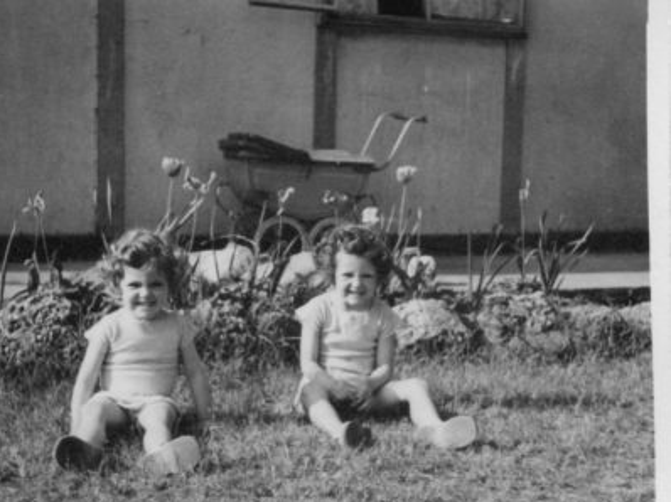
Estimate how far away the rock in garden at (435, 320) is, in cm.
402.0
